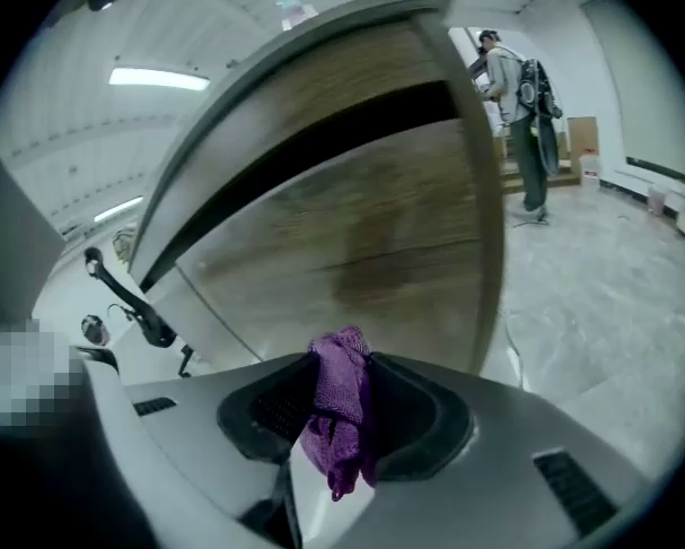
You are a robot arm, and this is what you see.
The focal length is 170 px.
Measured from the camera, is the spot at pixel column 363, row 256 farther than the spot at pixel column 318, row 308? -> No
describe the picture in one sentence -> A fisheye view from a gripper holding a bunched purple cloth in front of a brown wood-grain panel, with a person wearing a backpack standing in the room to the right.
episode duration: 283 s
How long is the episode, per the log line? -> 283 seconds
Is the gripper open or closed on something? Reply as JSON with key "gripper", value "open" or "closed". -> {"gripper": "closed"}
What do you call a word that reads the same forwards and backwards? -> A palindrome
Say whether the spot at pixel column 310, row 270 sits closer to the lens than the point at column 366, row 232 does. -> No
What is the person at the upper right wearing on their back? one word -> Backpack
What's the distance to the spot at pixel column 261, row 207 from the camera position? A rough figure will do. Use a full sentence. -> From where the picture was taken, the spot at pixel column 261, row 207 is about 12 cm away.
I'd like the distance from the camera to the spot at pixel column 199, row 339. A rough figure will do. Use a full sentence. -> From the viewpoint of this photo, the spot at pixel column 199, row 339 is 35 cm away.
